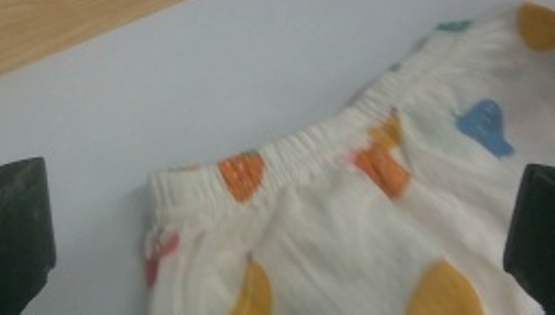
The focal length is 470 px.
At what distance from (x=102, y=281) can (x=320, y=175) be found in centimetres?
8.9

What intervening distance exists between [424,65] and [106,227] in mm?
163

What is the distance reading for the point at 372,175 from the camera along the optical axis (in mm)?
183

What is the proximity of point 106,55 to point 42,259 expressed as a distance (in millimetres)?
159

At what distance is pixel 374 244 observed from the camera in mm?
163

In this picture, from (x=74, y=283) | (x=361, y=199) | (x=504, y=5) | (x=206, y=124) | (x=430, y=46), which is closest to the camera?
(x=74, y=283)

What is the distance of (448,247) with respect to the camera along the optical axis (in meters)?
0.166

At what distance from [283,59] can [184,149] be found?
0.234ft

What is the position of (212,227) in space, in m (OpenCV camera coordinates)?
(-0.024, 0.026, 0.171)

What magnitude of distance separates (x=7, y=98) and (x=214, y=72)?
0.305 ft

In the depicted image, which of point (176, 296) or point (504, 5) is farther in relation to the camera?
point (504, 5)

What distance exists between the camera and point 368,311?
5.96 inches

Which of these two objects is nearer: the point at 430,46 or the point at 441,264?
the point at 441,264

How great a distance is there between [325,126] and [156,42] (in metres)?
0.093

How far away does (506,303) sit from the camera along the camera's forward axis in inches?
6.13

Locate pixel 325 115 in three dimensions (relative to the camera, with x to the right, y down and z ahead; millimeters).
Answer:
(20, -19, 211)

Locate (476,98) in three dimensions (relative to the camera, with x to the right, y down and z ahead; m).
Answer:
(0.090, -0.027, 0.222)

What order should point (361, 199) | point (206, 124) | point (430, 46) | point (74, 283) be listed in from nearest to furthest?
point (74, 283) → point (361, 199) → point (206, 124) → point (430, 46)

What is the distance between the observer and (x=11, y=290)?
0.229 ft

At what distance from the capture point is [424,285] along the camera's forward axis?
15.6cm

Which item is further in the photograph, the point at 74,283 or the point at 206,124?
the point at 206,124

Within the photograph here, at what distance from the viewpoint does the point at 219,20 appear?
0.789ft

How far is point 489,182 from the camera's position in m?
0.192
